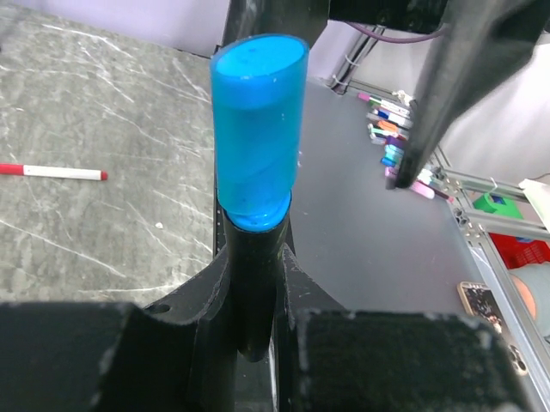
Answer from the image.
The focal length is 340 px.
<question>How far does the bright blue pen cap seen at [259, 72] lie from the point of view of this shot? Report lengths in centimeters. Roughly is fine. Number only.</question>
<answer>5</answer>
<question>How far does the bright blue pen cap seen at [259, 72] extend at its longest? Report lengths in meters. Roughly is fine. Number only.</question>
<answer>0.04</answer>
